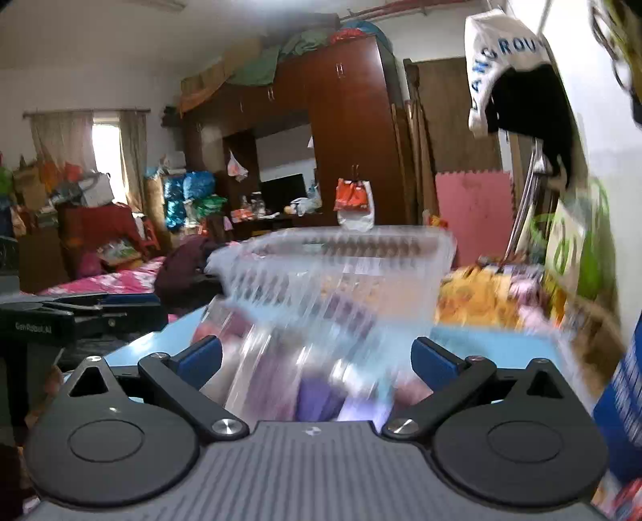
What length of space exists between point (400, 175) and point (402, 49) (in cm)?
147.2

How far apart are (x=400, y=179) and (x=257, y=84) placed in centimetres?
175.8

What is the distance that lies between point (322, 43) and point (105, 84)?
282.6 centimetres

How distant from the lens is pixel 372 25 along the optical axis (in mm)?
2156

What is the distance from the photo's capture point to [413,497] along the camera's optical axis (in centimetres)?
3.5

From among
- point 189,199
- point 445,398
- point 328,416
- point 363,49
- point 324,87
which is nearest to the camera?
point 445,398

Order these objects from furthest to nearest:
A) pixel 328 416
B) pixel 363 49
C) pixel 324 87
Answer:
pixel 324 87 → pixel 363 49 → pixel 328 416

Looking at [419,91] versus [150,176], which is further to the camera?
[150,176]

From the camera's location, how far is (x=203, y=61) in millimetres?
3078

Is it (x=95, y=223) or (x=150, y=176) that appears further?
(x=150, y=176)

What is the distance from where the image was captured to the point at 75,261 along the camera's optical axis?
223.3 cm

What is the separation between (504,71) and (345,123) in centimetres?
169.9

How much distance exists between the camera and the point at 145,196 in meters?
3.359

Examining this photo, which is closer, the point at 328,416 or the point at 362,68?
the point at 328,416

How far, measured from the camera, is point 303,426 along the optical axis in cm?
5.6

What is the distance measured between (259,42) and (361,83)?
1.337 meters

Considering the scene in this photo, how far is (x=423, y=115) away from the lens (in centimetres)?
243.8

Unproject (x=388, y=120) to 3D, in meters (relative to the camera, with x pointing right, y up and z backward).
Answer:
(0.566, 1.206, -2.181)

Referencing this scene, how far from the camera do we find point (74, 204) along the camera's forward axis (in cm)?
220.2

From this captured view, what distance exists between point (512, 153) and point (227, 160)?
296.7 cm

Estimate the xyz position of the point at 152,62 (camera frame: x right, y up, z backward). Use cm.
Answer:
(-222.8, 277.6, -284.5)

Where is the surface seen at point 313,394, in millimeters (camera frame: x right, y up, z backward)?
(-4, -95, -212)

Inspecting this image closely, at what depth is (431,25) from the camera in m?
2.089
